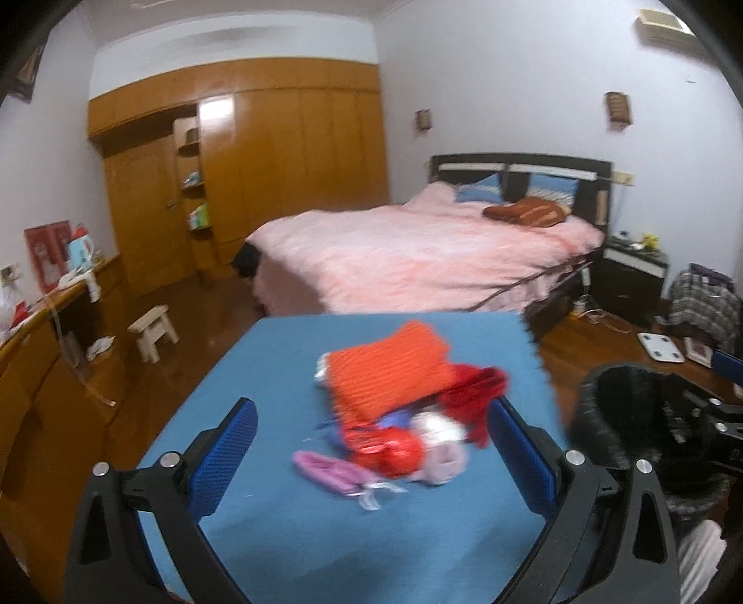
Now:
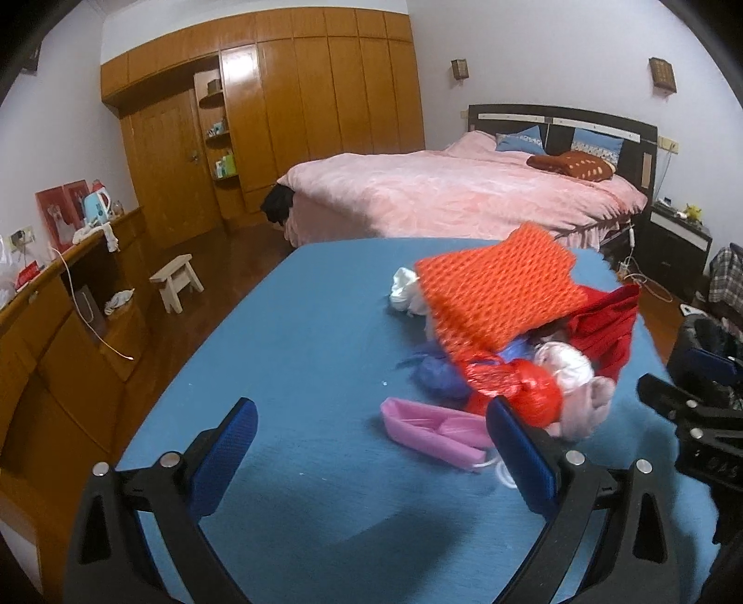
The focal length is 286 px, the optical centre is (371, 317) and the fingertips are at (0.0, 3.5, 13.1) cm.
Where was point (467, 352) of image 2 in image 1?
[352, 422]
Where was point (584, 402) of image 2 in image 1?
[432, 458]
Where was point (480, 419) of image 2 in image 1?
[351, 466]
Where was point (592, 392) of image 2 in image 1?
[441, 451]
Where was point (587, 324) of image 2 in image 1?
[455, 399]
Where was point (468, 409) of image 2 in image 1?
[350, 459]
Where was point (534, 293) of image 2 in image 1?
[408, 378]
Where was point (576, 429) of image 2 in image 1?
[429, 476]
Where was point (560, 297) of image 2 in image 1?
[428, 380]
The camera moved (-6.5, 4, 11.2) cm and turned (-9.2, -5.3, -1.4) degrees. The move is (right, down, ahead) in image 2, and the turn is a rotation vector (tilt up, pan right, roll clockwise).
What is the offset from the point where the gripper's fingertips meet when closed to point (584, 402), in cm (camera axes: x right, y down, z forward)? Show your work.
In image 1: (432, 458)
Lens distortion: too large to triangulate
Depth ≈ 15.4 cm
Right of the camera ≈ 15.1 cm
Down from the camera ≈ 6.1 cm
Offset = (right, down, depth) - fingertips = (15.1, 6.1, 15.4) - (0.0, 3.5, 13.1) = (15.1, 2.6, 2.3) cm
Would the fingertips close on that exact spot? no
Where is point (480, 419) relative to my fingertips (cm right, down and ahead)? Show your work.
In image 1: (351, 466)
Lens distortion: too large to triangulate
Depth ≈ 15.9 cm
Right of the camera ≈ 6.7 cm
Down from the camera ≈ 6.3 cm
Offset = (right, down, depth) - fingertips = (6.7, 6.3, 15.9) - (0.0, 3.5, 13.1) = (6.7, 2.8, 2.8) cm
Would the fingertips close on that exact spot? no
